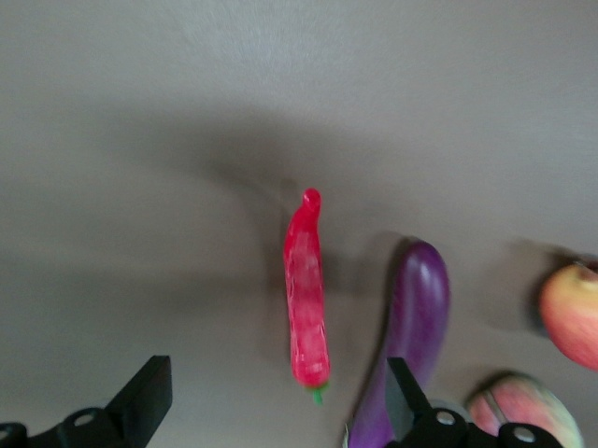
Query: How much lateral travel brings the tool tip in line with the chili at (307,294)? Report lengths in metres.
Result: Right by 0.014 metres
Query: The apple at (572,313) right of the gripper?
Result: Yes
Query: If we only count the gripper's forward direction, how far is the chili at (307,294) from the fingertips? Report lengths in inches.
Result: 3.1 inches
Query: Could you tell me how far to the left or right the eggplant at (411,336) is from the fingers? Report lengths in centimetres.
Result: Right by 8.8 centimetres
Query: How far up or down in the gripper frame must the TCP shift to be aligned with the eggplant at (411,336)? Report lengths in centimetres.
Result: Down by 2.2 centimetres
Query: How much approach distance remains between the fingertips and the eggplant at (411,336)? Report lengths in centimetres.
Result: 8.9 centimetres
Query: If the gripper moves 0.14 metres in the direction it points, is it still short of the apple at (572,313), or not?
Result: No
